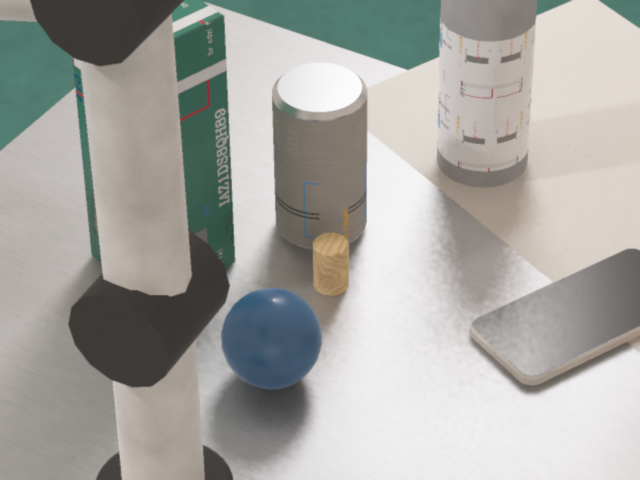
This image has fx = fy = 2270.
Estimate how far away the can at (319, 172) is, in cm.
160.6
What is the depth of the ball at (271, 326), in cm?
147.6
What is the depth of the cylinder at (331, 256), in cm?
161.1
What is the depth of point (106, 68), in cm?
116.8
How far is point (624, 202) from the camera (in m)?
1.656
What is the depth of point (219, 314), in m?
1.565
